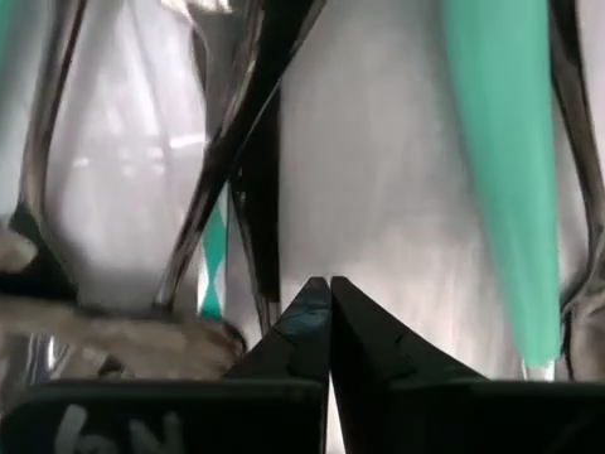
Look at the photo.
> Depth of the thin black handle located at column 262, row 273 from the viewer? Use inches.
Relative to the camera, the thin black handle located at column 262, row 273 sits at a depth of 4.2 in.
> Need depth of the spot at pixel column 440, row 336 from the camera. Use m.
The camera is separated from the spot at pixel column 440, row 336 by 0.124 m.
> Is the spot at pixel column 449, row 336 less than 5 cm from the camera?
no
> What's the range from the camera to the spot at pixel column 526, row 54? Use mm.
From the lens, the spot at pixel column 526, row 54 is about 89 mm away.
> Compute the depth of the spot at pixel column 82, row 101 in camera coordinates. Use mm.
The spot at pixel column 82, row 101 lies at roughly 93 mm from the camera.
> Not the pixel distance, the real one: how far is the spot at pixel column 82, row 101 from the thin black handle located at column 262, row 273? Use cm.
The vector from the spot at pixel column 82, row 101 to the thin black handle located at column 262, row 273 has a length of 6.0 cm.
